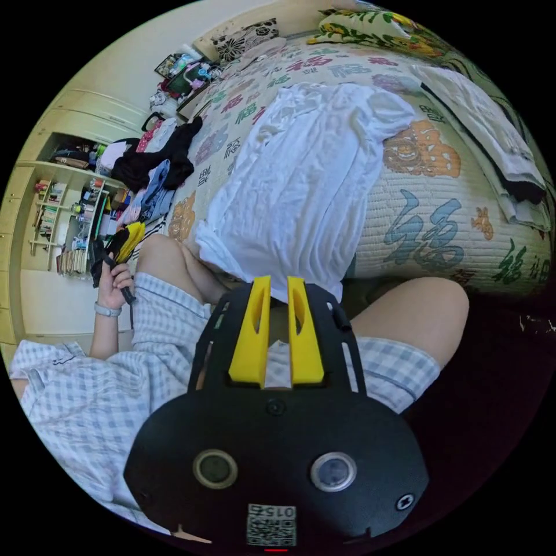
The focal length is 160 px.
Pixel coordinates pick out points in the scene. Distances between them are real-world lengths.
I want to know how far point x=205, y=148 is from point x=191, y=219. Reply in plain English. A string stretched from point x=205, y=148 to point x=191, y=219 would measure 35.0 cm.
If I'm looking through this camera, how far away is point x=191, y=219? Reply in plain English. In this image, the depth of point x=191, y=219 is roughly 49.2 cm.
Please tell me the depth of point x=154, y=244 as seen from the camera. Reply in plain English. The distance between the lens and point x=154, y=244 is 43.2 cm.
